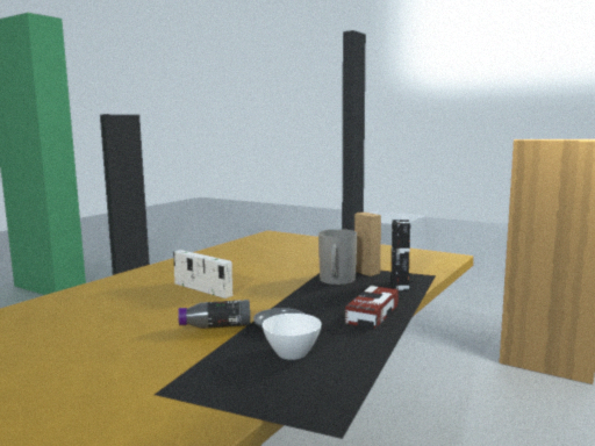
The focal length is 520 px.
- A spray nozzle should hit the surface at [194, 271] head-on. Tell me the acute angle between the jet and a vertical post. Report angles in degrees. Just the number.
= 90
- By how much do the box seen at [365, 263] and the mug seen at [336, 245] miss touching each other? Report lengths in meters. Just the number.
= 0.028
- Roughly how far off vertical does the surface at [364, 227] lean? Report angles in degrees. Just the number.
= 0
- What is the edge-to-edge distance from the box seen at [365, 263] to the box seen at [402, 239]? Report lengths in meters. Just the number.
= 0.059
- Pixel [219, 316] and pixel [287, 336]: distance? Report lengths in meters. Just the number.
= 0.176
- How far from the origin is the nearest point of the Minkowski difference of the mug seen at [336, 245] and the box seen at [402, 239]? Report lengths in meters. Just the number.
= 0.075
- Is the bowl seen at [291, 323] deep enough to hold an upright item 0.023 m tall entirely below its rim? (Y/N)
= Y
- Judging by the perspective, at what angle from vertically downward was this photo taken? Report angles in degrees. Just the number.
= 79
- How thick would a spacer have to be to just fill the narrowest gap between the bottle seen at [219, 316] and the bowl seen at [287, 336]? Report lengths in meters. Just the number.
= 0.077
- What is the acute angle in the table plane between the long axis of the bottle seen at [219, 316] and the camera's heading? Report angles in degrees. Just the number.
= 82
